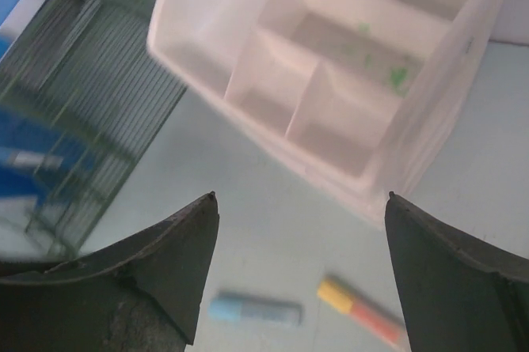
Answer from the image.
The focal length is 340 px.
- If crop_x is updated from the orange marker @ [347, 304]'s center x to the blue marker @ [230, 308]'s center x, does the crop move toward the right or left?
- left
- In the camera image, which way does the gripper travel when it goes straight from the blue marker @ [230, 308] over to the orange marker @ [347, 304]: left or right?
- right
